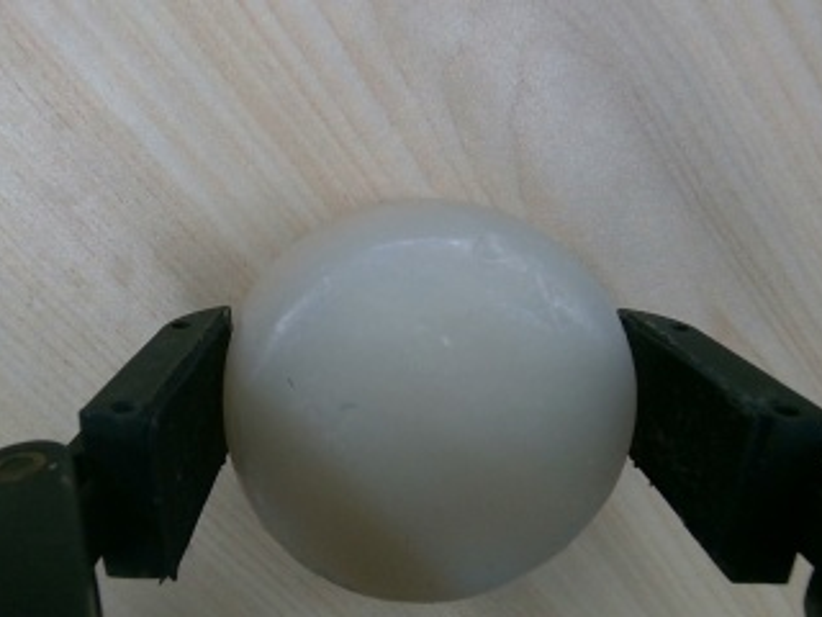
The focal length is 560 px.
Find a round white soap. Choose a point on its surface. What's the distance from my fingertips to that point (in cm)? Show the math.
Where the fingertips would meet: pixel (415, 340), depth ≈ 11.2 cm
Round white soap: pixel (430, 392), depth ≈ 7.4 cm
Forward = object depth - fingertip depth = 7.4 - 11.2 = -3.8 cm
Right of the fingertips ≈ -0.1 cm
Down from the fingertips ≈ 0.5 cm
Distance = √(forward² + right² + down²) = √((-3.8)² + (-0.1)² + 0.5²) = 3.8 cm
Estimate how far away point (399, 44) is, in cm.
10.4
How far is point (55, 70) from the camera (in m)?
0.100
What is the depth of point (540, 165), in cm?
11.2
